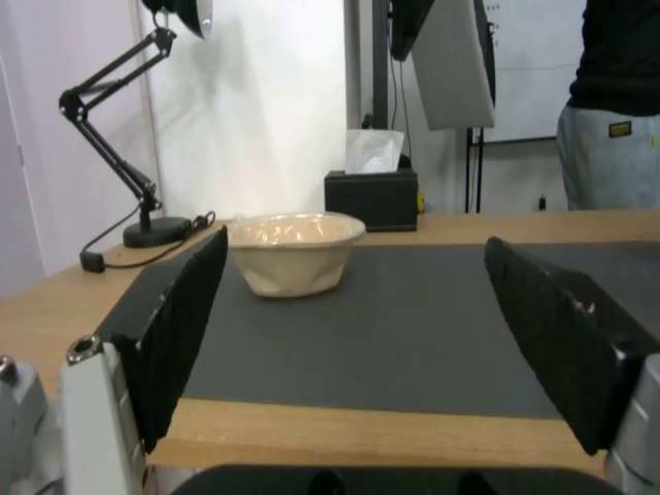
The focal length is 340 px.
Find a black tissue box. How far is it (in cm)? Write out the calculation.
Pixel: (381, 200)
Edges: (325, 201), (417, 199)
Size in the image = √((417 − 325)² + (201 − 199)²) = 92 px
Physical size ≈ 19.4 cm
Depth = focal length × physical size / size in the image = 340 × 19.4 / 92 = 71.7 cm
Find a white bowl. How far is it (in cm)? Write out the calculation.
Pixel: (287, 255)
Edges: (234, 258), (349, 252)
Size in the image = √((349 − 234)² + (258 − 252)²) = 115 px
Physical size ≈ 15.6 cm
Depth = focal length × physical size / size in the image = 340 × 15.6 / 115 = 46.1 cm
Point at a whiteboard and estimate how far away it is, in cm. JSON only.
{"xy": [537, 40], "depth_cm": 243.8}
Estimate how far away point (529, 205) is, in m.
2.758
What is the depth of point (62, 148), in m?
0.925
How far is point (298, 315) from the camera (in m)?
0.434
